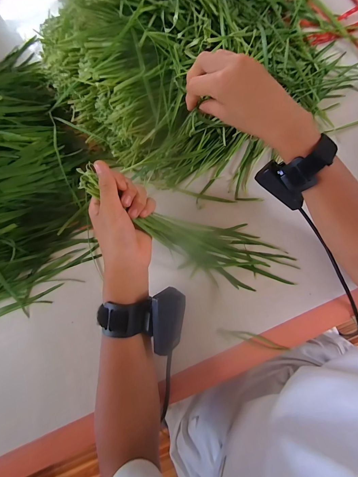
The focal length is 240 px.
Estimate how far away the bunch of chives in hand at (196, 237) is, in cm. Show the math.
Edge pixels: (79, 180), (297, 268)
Real size ≈ 31.1 cm
Size in pixels = sqrt((297 - 79)^2 + (268 - 180)^2) = 235 px
Distance from the camera = focal length * real size / size in pixels = 240 * 31.1 / 235 = 31.8 cm
